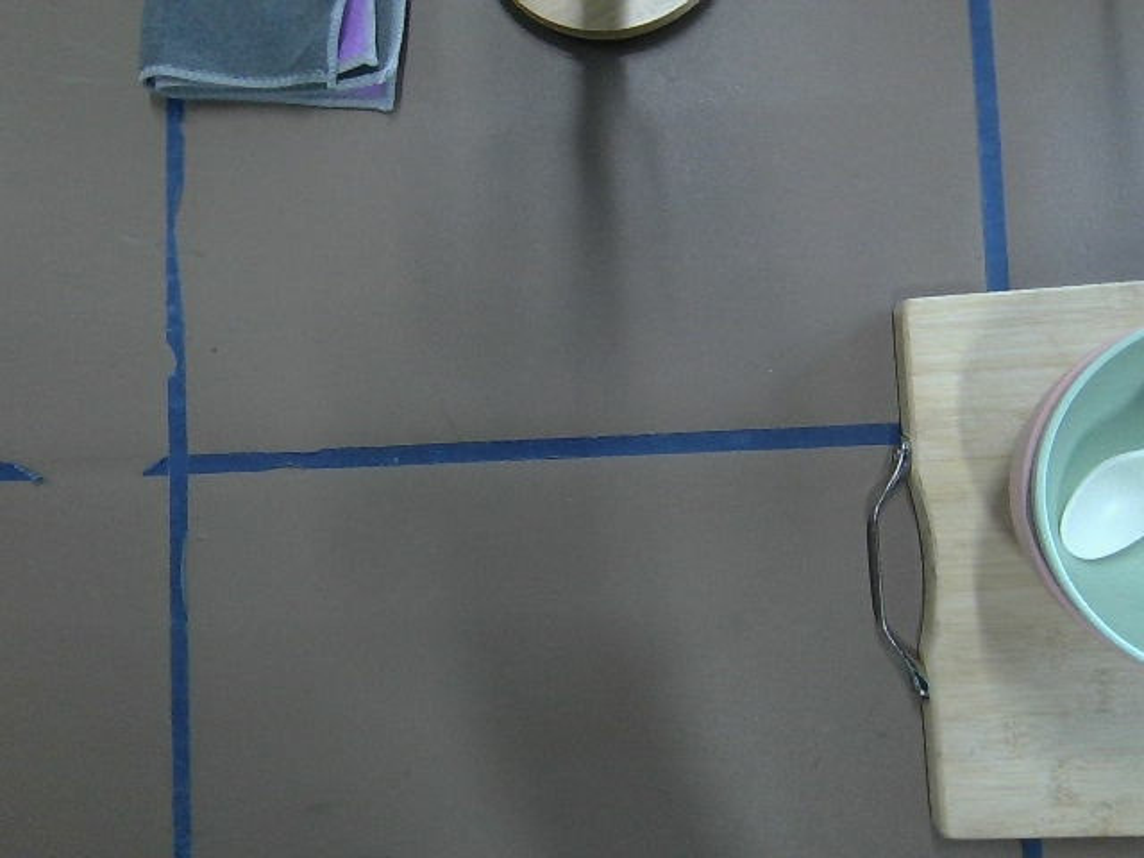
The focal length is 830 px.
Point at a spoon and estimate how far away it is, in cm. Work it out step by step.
Pixel: (1101, 522)
Edges: (1101, 463), (1101, 556)
Apparent size = 556 − 463 = 93 px
Actual size ≈ 3.9 cm
Distance from the camera = focal length × actual size / apparent size = 830 × 3.9 / 93 = 34.8 cm
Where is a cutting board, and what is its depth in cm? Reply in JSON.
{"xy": [1034, 710], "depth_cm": 35.9}
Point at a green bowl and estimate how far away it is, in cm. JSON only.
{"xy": [1094, 424], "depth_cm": 33.5}
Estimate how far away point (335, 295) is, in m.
0.415
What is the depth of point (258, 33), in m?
0.412
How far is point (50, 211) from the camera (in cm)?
43.2
